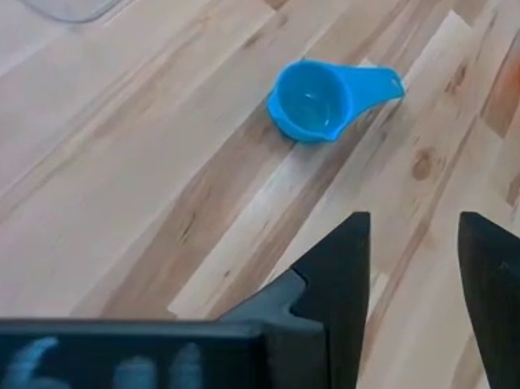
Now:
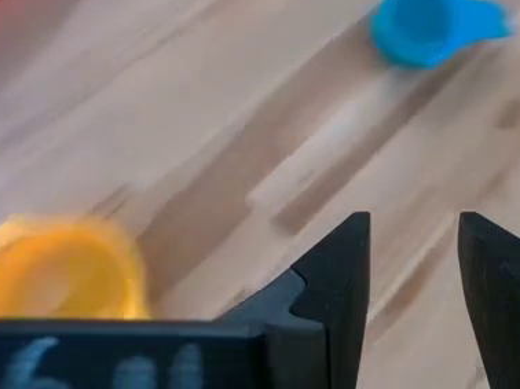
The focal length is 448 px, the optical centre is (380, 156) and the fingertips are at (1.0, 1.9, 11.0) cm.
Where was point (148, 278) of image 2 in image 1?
out of view
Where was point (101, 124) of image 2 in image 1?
out of view
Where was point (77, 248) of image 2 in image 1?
out of view
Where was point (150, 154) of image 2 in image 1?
[56, 287]
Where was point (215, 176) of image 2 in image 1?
[130, 294]
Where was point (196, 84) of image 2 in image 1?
[96, 206]
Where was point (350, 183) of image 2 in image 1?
[277, 264]
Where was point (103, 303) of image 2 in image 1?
out of view
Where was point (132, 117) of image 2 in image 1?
[31, 253]
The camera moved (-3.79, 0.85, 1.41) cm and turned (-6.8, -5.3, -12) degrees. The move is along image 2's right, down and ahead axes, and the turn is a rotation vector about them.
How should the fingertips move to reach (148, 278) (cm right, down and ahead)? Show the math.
Match in image 1: out of view, so can't triangulate
Depth by eye ≈ 27.3 cm
Right of the camera ≈ -14.3 cm
Down from the camera ≈ 7.5 cm
From the fingertips = (right, down, depth) − fingertips = (-14.3, 7.5, 27.3) − (1.0, 1.9, 11.0) = (-15.3, 5.6, 16.3) cm
Between the fingers? no
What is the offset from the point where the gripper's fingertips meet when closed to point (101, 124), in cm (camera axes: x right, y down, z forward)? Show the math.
Match in image 1: out of view, so can't triangulate
Depth by eye ≈ 27.1 cm
Right of the camera ≈ -17.1 cm
Down from the camera ≈ -2.0 cm
From the fingertips = (right, down, depth) − fingertips = (-17.1, -2.0, 27.1) − (1.0, 1.9, 11.0) = (-18.1, -3.9, 16.1) cm
Between the fingers? no
